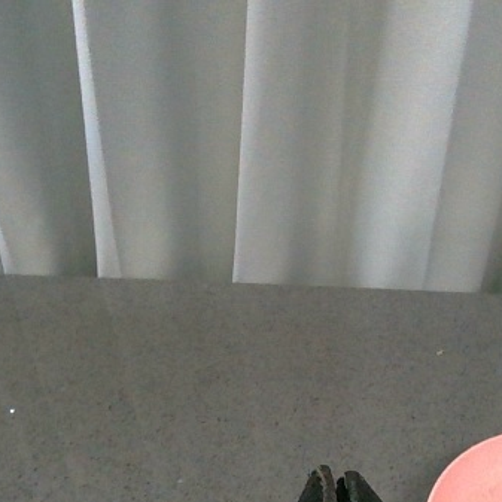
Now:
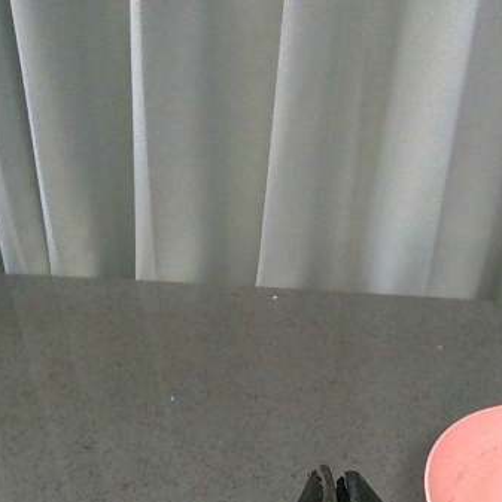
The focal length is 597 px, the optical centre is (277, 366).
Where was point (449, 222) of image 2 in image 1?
[448, 207]
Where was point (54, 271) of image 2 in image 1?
[6, 268]
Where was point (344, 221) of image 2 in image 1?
[330, 207]
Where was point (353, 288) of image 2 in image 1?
[342, 281]
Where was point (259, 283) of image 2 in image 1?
[236, 279]
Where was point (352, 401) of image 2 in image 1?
[338, 423]
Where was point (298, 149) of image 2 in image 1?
[273, 127]
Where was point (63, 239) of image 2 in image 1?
[14, 234]
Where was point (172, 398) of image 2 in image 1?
[129, 423]
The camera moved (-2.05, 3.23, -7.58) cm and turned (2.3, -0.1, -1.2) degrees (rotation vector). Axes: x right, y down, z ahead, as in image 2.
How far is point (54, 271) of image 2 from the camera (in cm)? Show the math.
Same point in image 1: (6, 268)
Lens distortion: small
With the camera's turn undone = (6, 268) rotated by (-2.3, 0.1, 1.2) degrees = (11, 287)
Parallax in x = 11 - 54 = -43 px
Pixels from centre = 11 - 277 = -266 px
Depth = (focal length · move right - pixels from centre · move ahead) / parallax = (597 · (-2.05) - (-266) · (-7.58)) / (-43) = (-1223.85 - 2016.28) / (-43) = -3240.13 / (-43) = 75.4 cm
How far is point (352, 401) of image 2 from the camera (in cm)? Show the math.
Same point in image 1: (338, 423)
Lens distortion: small
With the camera's turn undone = (338, 423) rotated by (-2.3, 0.1, 1.2) degrees = (338, 449)
Parallax in y = 449 - 401 = 48 px
Pixels from centre = 449 - 366 = 83 px
Depth = (focal length · move down - pixels from centre · move ahead) / parallax = (597 · 3.23 - 83 · (-7.58)) / 48 = (1928.31 - (-629.14)) / 48 = 2557.45 / 48 = 53.3 cm
